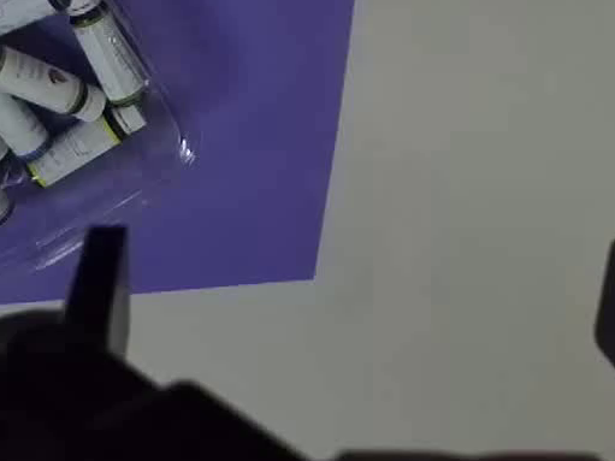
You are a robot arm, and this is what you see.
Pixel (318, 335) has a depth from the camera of 70.7 cm.
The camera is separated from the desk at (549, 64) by 62.7 cm.
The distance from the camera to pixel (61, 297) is 61.2 cm.
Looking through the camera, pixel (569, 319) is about 78.8 cm away.
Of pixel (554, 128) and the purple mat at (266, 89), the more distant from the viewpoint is pixel (554, 128).
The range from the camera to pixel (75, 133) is 51.6 cm.
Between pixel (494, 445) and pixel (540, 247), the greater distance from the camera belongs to pixel (494, 445).
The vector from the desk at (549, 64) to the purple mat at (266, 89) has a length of 20.3 cm.
